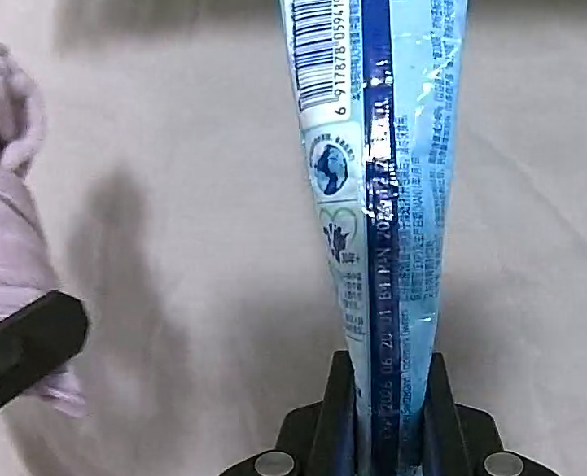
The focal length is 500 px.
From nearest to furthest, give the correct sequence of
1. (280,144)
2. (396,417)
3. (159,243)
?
(396,417)
(280,144)
(159,243)

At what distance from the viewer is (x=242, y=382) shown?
0.22 metres

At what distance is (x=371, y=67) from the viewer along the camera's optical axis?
0.311 ft

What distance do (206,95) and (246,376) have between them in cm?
12.4

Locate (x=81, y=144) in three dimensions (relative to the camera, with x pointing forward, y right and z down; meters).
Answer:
(0.254, -0.117, -0.050)

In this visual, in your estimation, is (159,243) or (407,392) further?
(159,243)

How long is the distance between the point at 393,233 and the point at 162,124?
0.16 metres

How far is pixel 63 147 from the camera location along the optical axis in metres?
0.26

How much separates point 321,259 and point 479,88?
0.289 ft

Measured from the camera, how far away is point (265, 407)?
212 mm

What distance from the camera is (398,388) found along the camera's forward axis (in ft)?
0.33

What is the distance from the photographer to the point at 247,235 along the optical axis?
0.21 metres

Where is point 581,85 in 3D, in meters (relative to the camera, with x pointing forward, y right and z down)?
(0.149, 0.099, -0.054)

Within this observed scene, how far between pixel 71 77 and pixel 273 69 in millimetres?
134

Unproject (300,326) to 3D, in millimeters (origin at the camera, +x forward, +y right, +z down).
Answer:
(202, 3, 36)

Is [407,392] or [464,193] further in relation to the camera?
[464,193]

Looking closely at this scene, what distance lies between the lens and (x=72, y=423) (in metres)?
0.28

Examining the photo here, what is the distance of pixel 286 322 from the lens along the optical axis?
0.672 ft

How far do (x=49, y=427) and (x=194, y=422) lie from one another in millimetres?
134

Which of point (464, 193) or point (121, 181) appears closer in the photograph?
point (464, 193)

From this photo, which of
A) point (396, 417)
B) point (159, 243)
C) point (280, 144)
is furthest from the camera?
point (159, 243)

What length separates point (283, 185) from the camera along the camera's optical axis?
0.661ft

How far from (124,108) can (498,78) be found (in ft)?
0.58
